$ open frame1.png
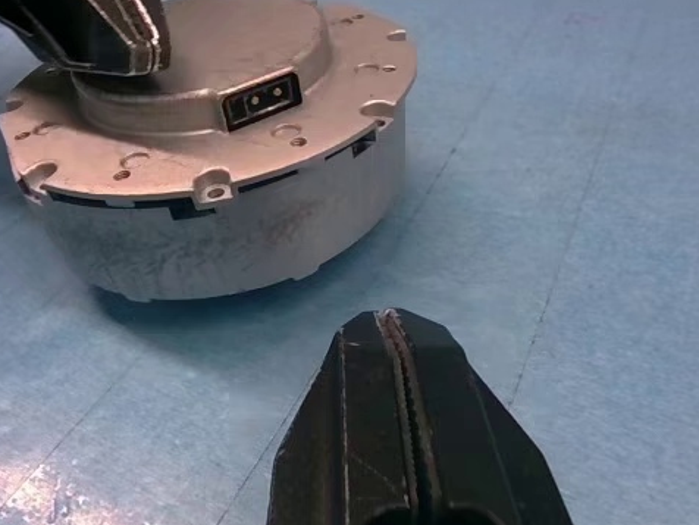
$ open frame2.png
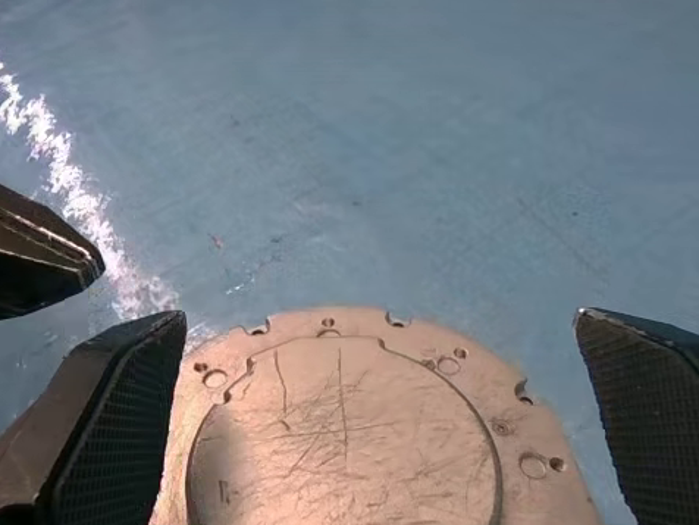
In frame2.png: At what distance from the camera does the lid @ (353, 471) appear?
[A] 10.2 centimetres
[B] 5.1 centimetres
[A]
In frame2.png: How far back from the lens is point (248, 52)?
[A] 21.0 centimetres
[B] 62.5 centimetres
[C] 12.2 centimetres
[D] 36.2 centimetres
[D]
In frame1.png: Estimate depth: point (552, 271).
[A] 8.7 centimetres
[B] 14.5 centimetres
[B]
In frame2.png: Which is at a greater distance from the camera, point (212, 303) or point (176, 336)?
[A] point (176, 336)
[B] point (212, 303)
[B]
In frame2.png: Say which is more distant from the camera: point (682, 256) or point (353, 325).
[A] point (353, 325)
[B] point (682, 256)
[B]
